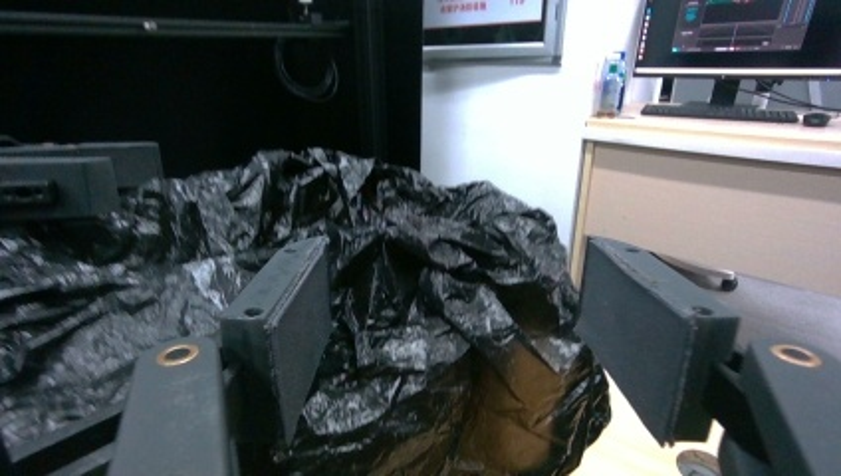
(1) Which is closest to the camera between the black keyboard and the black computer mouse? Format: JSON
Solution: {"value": "black computer mouse"}
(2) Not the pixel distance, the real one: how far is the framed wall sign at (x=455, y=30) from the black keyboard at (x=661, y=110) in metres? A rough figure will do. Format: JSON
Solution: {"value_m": 0.78}
